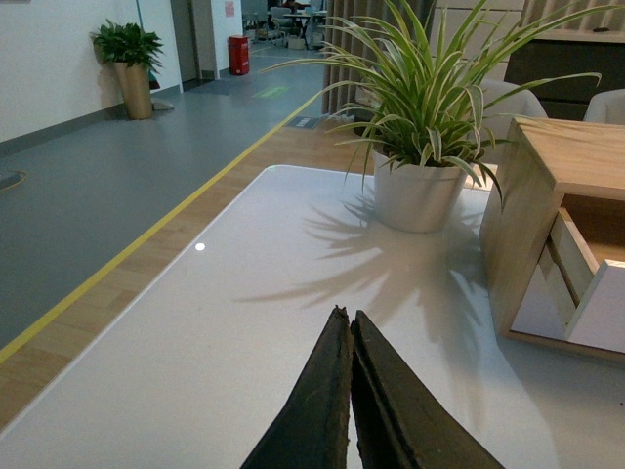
Input: Work out how far the spot at column 460, row 164 is from the camera's viewpoint. (Unit: centimeters) No need to be exact.
Output: around 55 cm
Input: At what distance from the camera does the spot at column 544, row 164 appear (centimeters)? No need to be exact.
Output: around 41 cm
Input: Give the pixel coordinates of a cabinet. If something is missing from the image, reply "can't see it".
Output: column 531, row 194
